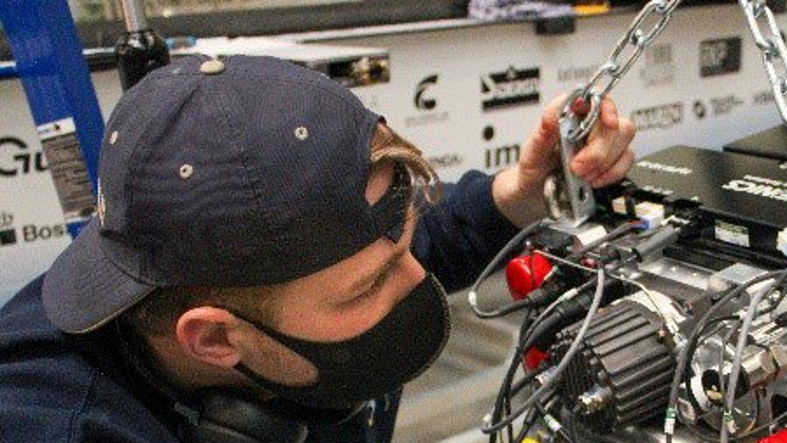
* **the navy baseball cap at <219, 186> size along longest axis (cm):** 24.2
* **estimated width of the navy baseball cap at <219, 186> (cm):** 15.8
